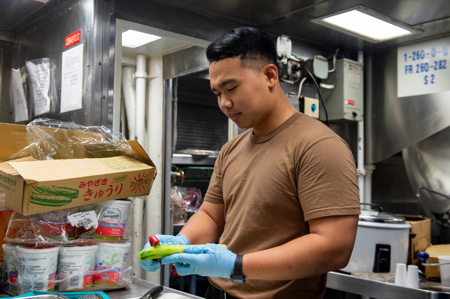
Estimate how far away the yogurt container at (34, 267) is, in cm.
123.2
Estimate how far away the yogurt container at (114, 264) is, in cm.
136.6
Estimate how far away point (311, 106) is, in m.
2.953
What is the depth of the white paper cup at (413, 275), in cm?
201.6
